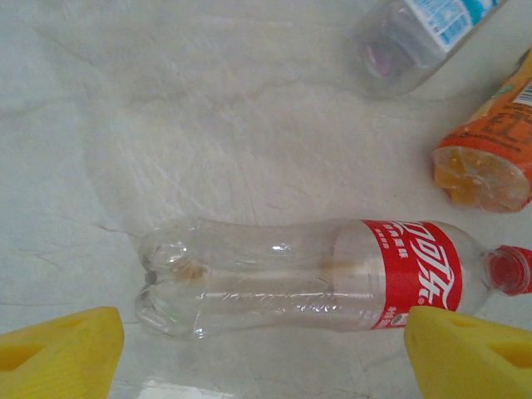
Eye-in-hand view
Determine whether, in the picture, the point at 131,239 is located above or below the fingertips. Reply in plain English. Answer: In the picture, the point at 131,239 is above the fingertips.
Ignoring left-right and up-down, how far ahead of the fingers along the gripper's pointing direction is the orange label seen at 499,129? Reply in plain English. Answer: Roughly 12.5 cm ahead of the tips.
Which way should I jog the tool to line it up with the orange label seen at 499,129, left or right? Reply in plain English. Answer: The answer is right.
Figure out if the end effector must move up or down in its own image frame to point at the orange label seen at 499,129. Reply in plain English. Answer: Go up.
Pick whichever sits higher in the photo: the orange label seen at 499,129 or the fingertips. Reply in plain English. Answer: The orange label seen at 499,129 is higher in the photo.
